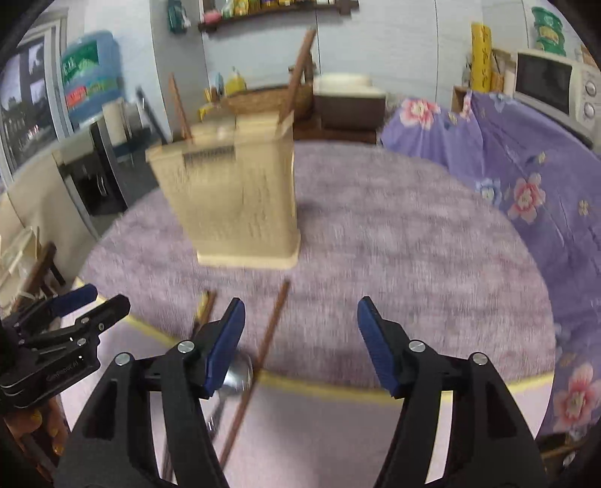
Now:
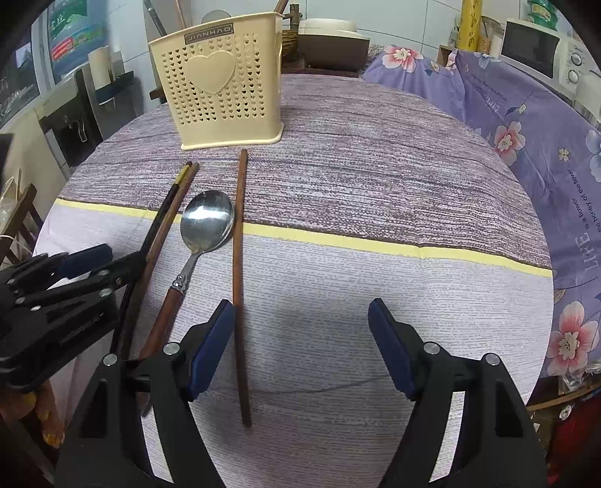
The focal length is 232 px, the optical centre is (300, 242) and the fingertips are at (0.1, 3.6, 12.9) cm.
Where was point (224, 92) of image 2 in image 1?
[234, 217]
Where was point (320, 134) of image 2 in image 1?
[338, 252]
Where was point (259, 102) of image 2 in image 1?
[272, 227]
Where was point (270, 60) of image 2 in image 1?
[280, 184]
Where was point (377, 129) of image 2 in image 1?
[397, 236]
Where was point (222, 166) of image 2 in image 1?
[240, 296]
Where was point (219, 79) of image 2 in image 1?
[226, 202]
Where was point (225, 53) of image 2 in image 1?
[230, 177]
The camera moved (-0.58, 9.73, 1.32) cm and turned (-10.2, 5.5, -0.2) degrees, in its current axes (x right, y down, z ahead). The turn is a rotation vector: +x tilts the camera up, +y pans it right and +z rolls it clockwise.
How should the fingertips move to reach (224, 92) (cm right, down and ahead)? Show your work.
In image 1: (234, 217)
Lens distortion: too large to triangulate
Estimated depth ≈ 19.9 cm
Right of the camera ≈ -8.1 cm
Down from the camera ≈ -15.9 cm
Offset = (right, down, depth) - fingertips = (-8.1, -15.9, 19.9) - (0.1, 3.6, 12.9) = (-8.2, -19.5, 7.0) cm
Would closing now pinch that exact spot? no
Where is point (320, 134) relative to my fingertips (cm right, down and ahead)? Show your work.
In image 1: (338, 252)
Lens distortion: too large to triangulate
Estimated depth ≈ 26.5 cm
Right of the camera ≈ 2.4 cm
Down from the camera ≈ -13.4 cm
Offset = (right, down, depth) - fingertips = (2.4, -13.4, 26.5) - (0.1, 3.6, 12.9) = (2.3, -17.0, 13.6) cm
Would closing now pinch that exact spot? no
